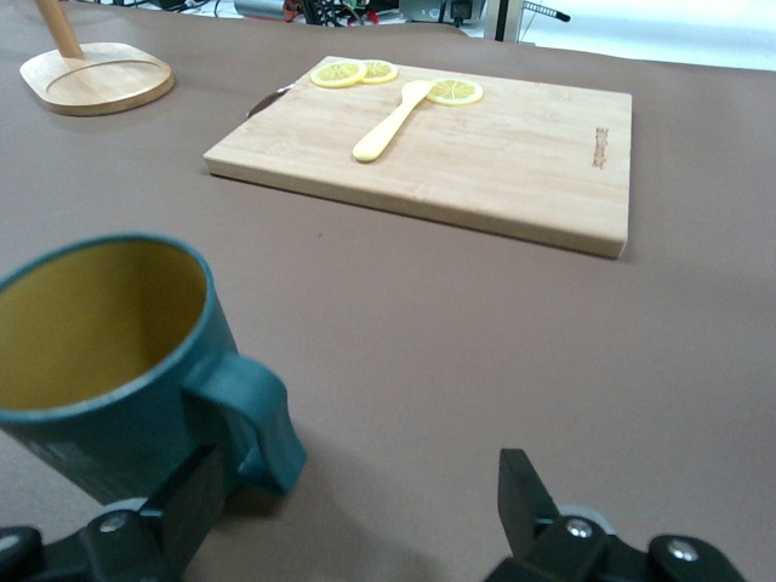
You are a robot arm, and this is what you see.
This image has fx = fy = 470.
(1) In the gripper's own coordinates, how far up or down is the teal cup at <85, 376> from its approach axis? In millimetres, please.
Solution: Up by 25 millimetres.
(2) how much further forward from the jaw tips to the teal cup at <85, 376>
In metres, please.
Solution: 0.038 metres.
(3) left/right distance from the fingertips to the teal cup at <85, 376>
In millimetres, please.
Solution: Left by 121 millimetres.
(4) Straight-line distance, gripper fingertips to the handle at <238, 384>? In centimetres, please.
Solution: 5.4 centimetres.
